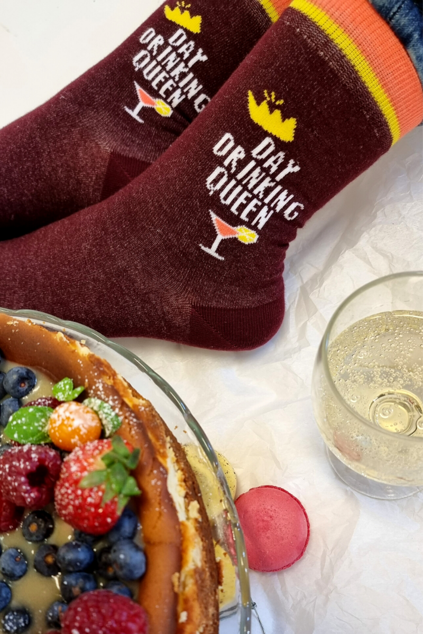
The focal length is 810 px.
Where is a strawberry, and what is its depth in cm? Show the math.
Pixel: (96, 485)
Edges: (75, 528), (120, 438)
Size in the image = √((120 − 75)² + (528 − 438)²) = 101 px
Actual size ≈ 3.6 cm
Distance = focal length × actual size ÷ size in the image = 810 × 3.6 ÷ 101 = 28.9 cm
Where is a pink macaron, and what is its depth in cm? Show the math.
Pixel: (273, 527)
Edges: (263, 486), (283, 569)
Size in the image = √((283 − 263)² + (569 − 486)²) = 85 px
Actual size ≈ 4.0 cm
Distance = focal length × actual size ÷ size in the image = 810 × 4.0 ÷ 85 = 38.1 cm
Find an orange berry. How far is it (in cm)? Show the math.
Pixel: (73, 425)
Edges: (48, 429), (101, 421)
Size in the image = √((101 − 48)² + (429 − 421)²) = 54 px
Actual size ≈ 2.0 cm
Distance = focal length × actual size ÷ size in the image = 810 × 2.0 ÷ 54 = 30.0 cm
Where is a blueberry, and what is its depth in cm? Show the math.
Pixel: (128, 560)
Edges: (121, 540), (134, 580)
Size in the image = √((134 − 121)² + (580 − 540)²) = 42 px
Actual size ≈ 1.5 cm
Distance = focal length × actual size ÷ size in the image = 810 × 1.5 ÷ 42 = 28.9 cm
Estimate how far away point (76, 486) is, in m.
0.287
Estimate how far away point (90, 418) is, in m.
0.309
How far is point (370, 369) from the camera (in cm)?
37.8
